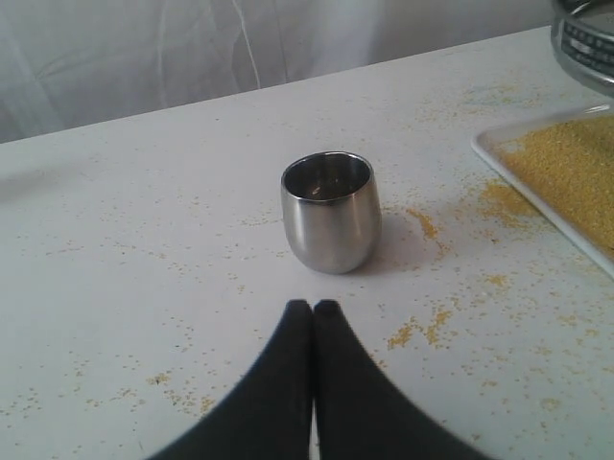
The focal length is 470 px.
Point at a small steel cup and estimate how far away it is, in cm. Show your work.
Pixel: (329, 189)
Edge pixels: (320, 152), (342, 272)
Size in pixels = sqrt((342 - 320)^2 + (272 - 152)^2) = 122 px
Real size: about 9.1 cm
Distance from the camera = focal length * real size / size in pixels = 470 * 9.1 / 122 = 35.1 cm
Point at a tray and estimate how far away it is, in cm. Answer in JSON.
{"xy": [493, 136], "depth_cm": 49.2}
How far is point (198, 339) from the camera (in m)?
0.320
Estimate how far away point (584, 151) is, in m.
0.447
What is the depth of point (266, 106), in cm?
62.6
